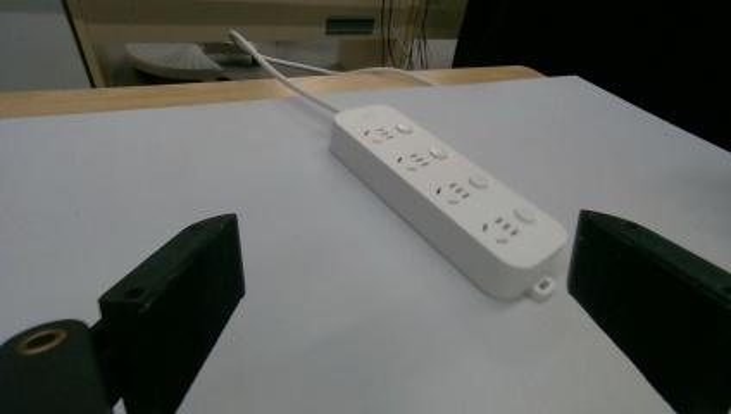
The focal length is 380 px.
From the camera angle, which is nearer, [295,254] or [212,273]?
[212,273]

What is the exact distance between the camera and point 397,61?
5.464ft

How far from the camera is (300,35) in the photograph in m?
1.421

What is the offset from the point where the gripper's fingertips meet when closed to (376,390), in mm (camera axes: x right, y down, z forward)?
(-4, 83, 70)

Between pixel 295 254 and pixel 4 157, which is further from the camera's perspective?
pixel 4 157

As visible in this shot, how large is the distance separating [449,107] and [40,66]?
1292mm

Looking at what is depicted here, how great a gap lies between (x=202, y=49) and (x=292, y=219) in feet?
6.153

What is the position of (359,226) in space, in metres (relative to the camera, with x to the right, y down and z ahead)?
(-0.005, 0.014, 0.270)

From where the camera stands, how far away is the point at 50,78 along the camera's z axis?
3.727ft

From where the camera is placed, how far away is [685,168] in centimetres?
42.4

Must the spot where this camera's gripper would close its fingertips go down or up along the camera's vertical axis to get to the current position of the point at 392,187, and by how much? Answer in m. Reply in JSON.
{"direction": "up", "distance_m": 0.022}

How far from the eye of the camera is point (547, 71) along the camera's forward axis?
1.145 metres

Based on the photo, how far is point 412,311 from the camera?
222 mm

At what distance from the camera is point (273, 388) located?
0.177 meters

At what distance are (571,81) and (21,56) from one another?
142.5 cm

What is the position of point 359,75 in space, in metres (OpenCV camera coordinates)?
(-0.009, -0.188, 0.532)

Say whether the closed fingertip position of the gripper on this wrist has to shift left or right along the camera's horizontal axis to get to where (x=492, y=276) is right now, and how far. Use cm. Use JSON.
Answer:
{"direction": "right", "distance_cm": 6.9}

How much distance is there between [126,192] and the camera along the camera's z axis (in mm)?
262

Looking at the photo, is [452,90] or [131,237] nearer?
[131,237]

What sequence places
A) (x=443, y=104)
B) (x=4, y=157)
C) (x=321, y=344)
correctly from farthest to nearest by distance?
1. (x=443, y=104)
2. (x=4, y=157)
3. (x=321, y=344)

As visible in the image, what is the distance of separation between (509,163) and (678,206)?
6.47 inches

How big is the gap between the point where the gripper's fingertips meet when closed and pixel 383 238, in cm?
15.2

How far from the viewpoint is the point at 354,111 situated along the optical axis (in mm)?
335

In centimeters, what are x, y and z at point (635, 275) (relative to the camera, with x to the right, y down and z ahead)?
(5.5, 1.4, 7.6)

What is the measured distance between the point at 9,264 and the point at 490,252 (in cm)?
27.4

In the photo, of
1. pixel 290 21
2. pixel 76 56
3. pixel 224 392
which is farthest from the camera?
pixel 290 21

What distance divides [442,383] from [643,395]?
4.45 inches
